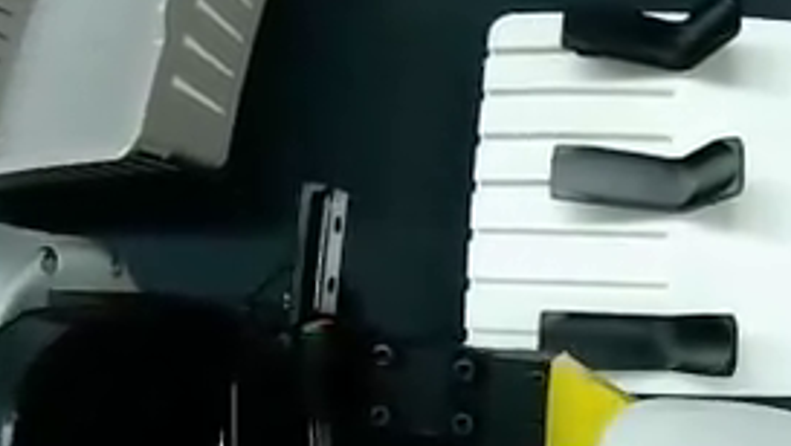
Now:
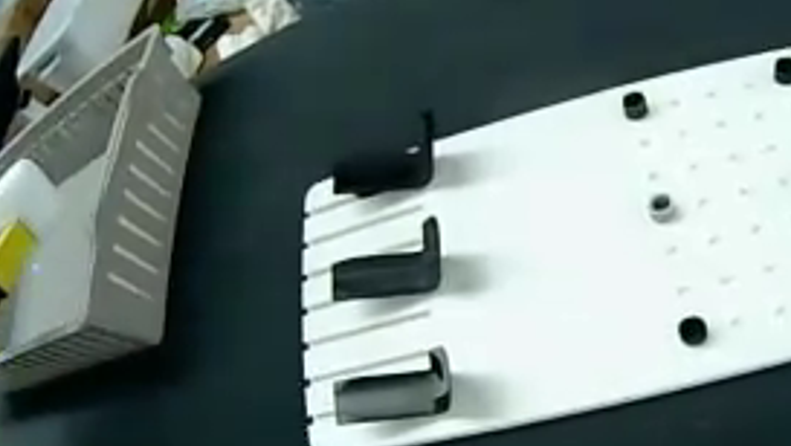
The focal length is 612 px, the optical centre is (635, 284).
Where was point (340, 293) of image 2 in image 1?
[559, 185]
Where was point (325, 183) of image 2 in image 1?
[531, 21]
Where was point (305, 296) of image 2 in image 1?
[478, 166]
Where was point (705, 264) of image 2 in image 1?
out of view
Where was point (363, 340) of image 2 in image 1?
[560, 245]
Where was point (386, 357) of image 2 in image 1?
[599, 278]
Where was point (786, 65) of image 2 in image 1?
out of view
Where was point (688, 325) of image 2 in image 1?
out of view
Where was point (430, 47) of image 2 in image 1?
out of view
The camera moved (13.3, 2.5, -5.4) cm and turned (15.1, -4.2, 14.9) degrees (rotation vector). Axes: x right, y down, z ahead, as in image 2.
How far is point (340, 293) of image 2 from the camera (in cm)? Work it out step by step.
Same point in image 1: (559, 185)
Lens distortion: too large to triangulate
Estimated depth ≈ 27.1 cm
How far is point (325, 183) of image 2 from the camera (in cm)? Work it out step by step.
Same point in image 1: (531, 21)
Lens distortion: too large to triangulate
Estimated depth ≈ 32.4 cm
